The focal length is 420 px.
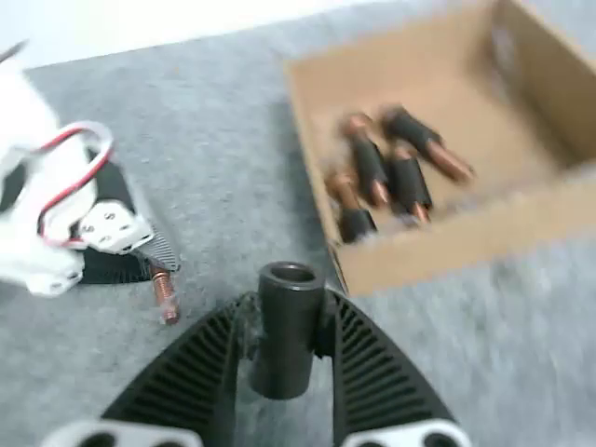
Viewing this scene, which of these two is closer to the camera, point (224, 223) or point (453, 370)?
point (453, 370)

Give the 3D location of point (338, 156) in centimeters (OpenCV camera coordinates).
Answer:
(2.1, -4.7, 29.1)

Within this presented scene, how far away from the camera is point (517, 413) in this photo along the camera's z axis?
0.178 m

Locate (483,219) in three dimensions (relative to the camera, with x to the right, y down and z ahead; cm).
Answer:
(8.0, -0.2, 19.2)

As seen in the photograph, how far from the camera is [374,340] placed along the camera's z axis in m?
0.105

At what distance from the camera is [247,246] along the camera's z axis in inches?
10.72

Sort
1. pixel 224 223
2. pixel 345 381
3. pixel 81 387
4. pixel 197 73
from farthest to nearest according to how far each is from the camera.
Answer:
pixel 197 73, pixel 224 223, pixel 81 387, pixel 345 381

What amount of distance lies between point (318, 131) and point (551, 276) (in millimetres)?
180

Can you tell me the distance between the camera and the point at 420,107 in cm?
31.3

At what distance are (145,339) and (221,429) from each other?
0.181 metres

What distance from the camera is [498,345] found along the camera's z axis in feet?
0.649

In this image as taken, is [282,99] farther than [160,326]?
Yes

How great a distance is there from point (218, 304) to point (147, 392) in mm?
167

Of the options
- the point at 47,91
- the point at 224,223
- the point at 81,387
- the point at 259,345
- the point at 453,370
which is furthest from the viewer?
the point at 47,91

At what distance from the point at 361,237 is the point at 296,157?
110mm

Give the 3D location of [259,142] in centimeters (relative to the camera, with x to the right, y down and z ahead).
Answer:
(-4.0, -6.5, 33.7)

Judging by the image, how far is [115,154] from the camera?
14.80 inches

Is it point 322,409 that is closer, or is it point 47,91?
point 322,409

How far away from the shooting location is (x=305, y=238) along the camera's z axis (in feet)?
0.871

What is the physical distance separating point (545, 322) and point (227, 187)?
0.219 metres

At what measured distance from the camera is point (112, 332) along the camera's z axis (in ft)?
0.832

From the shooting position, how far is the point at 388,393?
88 millimetres

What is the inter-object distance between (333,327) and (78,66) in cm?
54.3
